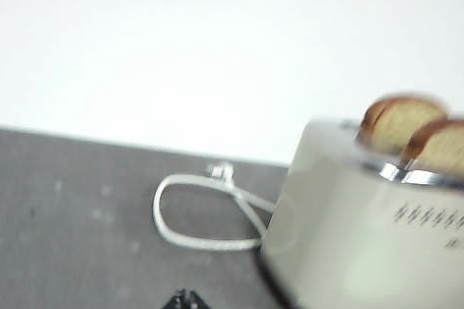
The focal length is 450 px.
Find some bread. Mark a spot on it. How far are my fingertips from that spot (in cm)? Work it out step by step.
Where the fingertips would meet: pixel (185, 306), depth: about 13.3 cm
Bread: pixel (455, 147), depth: about 40.4 cm
Ahead = object depth - fingertip depth = 40.4 - 13.3 = 27.1 cm
Right of the fingertips: about 24.3 cm
Down from the fingertips: about -8.9 cm
Straight-line distance = sqrt(ahead^2 + right^2 + down^2) = sqrt(27.1^2 + 24.3^2 + (-8.9)^2) = 37.5 cm
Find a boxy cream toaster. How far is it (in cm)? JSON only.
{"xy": [376, 244], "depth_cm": 40.5}
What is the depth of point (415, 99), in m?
0.47
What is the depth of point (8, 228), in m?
0.50
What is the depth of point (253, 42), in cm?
78.6
